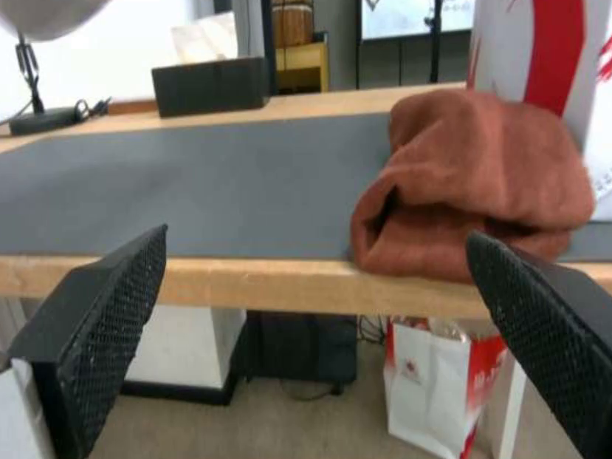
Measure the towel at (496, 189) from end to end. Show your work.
Physical size: about 11.5 cm
Edge pixels: (377, 177), (594, 199)
Apparent size = sqrt((594 - 377)^2 + (199 - 177)^2) = 218 px
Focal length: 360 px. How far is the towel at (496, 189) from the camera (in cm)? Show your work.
Distance from the camera = focal length * physical size / apparent size = 360 * 11.5 / 218 = 19.0 cm
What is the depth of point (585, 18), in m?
0.214
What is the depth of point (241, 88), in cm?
72.8
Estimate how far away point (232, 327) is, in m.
1.224
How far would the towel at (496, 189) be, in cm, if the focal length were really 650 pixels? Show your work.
Distance from the camera = focal length * physical size / apparent size = 650 * 11.5 / 218 = 34.3 cm
